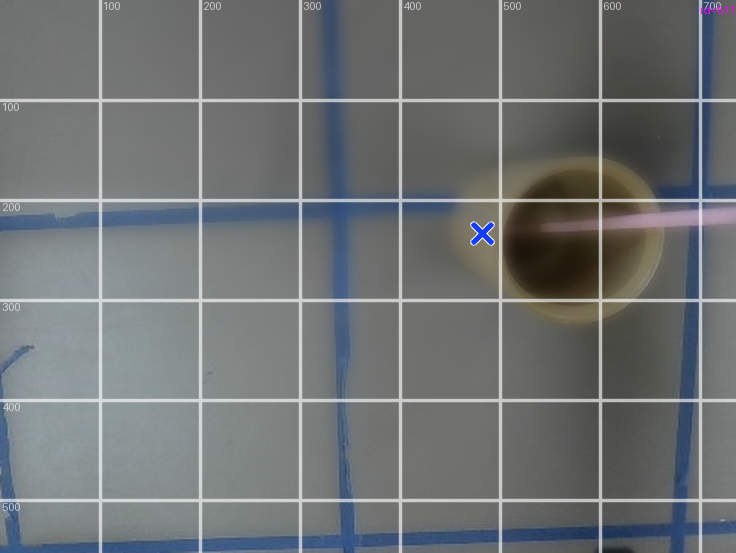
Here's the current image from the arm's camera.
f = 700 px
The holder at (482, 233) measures 0.08 m across.
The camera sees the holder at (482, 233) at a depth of 0.38 m.
